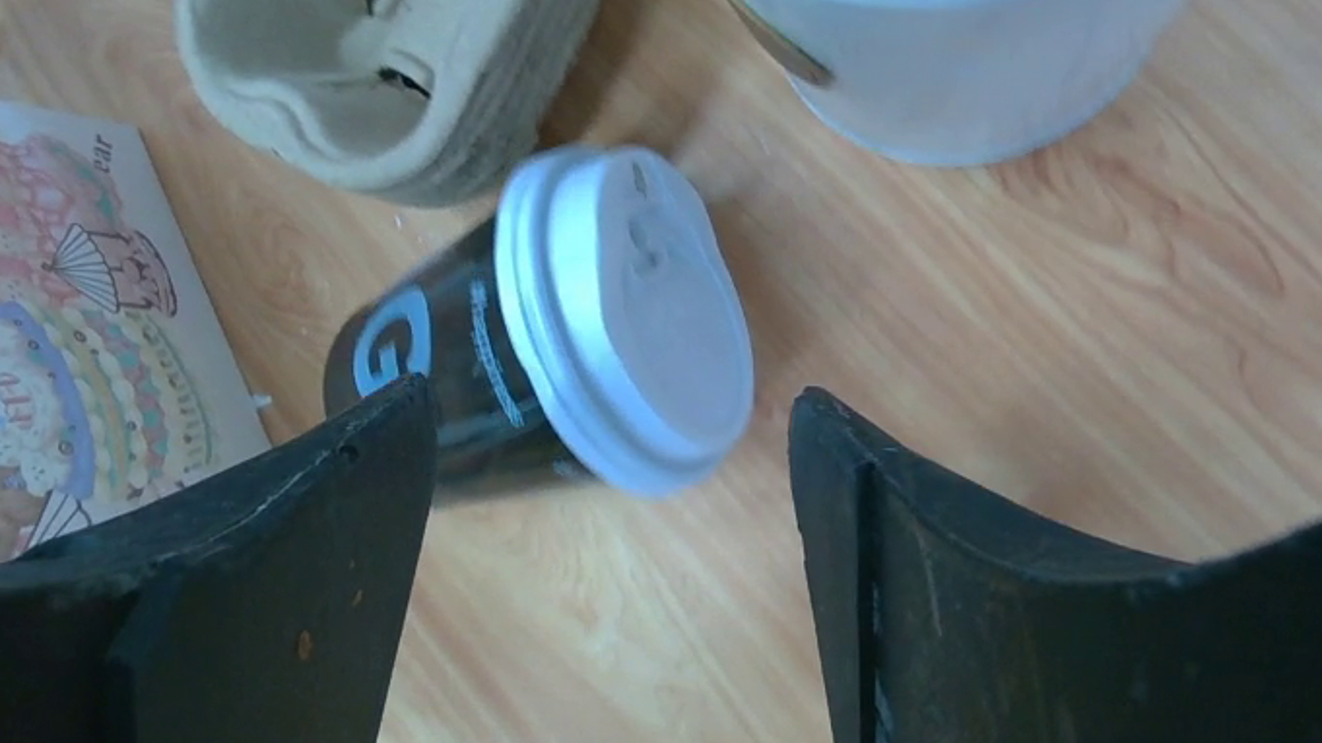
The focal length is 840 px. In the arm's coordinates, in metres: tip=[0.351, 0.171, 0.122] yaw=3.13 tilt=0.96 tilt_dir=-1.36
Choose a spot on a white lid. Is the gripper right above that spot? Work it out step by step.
White lid: at (620, 307)
Where the gripper would land: (663, 387)
Gap right in the image ≈ -0.009 m
Gap up in the image ≈ 0.017 m
Image right, in the arm's axes = (cos(yaw), sin(yaw)) = (cos(3.13), sin(3.13)) = (-1.000, 0.012)
Image up, in the arm's axes = (-sin(yaw), cos(yaw)) = (-0.012, -1.000)
Move = gap right × image right + gap up × image up = -0.009 × (-1.000, 0.012) + 0.017 × (-0.012, -1.000) = (0.009, -0.017) m
Target = tip + move = (0.351, 0.171) + (0.009, -0.017) = (0.360, 0.154) m
Length of the move = √(0.009² + (-0.017)²) = 0.019 m
Lined up (within 0.02 m)? 0.019 < 0.02, so yes
